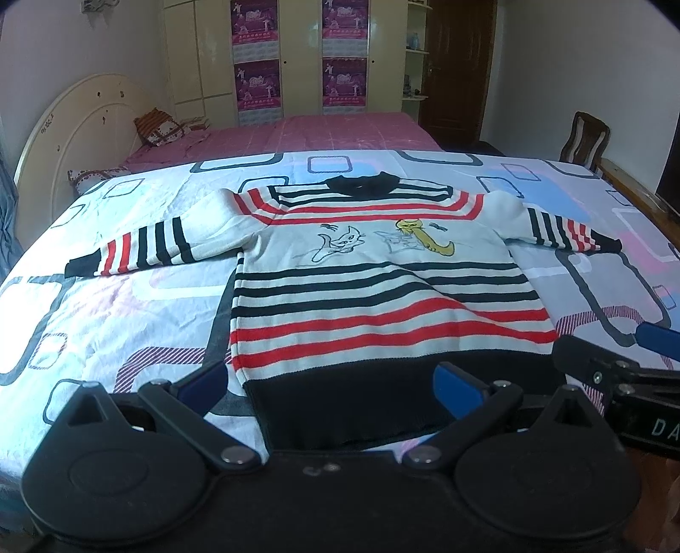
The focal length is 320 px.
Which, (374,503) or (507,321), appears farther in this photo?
(507,321)

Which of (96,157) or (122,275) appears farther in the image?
(96,157)

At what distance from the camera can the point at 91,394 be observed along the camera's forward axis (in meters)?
0.073

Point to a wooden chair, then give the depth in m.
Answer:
[584,138], 1.667 m

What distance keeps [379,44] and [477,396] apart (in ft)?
9.528

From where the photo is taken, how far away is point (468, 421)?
71 millimetres

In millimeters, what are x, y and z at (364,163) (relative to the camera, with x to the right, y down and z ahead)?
(75, -306, 729)

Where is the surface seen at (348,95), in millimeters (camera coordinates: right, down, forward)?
(129, -1677, 2378)

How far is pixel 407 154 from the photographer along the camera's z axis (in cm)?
78.8

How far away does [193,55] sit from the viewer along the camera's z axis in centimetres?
189.0

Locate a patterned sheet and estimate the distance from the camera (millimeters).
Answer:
(106, 306), 369 millimeters

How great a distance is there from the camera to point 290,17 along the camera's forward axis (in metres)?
1.821

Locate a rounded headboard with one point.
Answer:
(72, 140)

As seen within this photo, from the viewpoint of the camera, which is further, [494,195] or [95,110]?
[95,110]

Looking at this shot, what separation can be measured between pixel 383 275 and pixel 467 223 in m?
0.230

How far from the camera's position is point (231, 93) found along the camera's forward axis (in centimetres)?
220.8

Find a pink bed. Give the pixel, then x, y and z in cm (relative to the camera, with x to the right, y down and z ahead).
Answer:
(297, 132), at (-20.9, -90.4, 166.6)

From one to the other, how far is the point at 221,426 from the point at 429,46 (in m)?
3.508

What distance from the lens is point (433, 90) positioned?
2.750m

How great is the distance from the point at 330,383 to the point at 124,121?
6.552ft

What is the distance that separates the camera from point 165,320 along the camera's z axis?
357 millimetres

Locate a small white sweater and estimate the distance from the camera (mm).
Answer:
(382, 289), 396 mm
